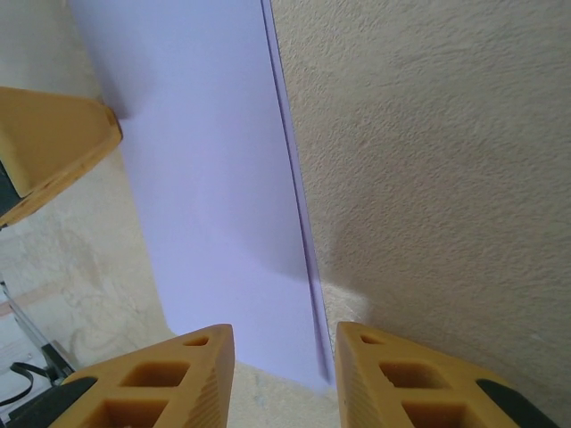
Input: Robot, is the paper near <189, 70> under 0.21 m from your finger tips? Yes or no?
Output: yes
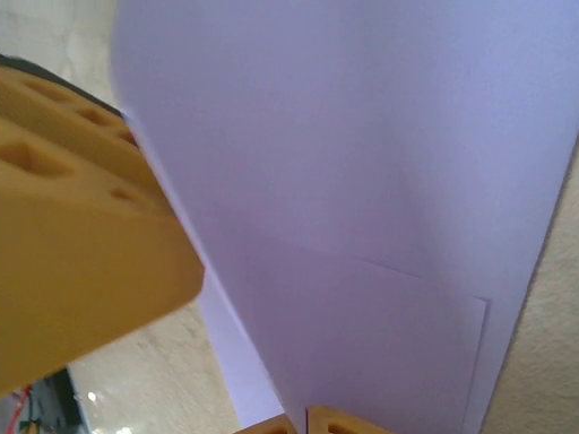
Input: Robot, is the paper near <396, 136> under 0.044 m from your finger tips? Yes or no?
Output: no
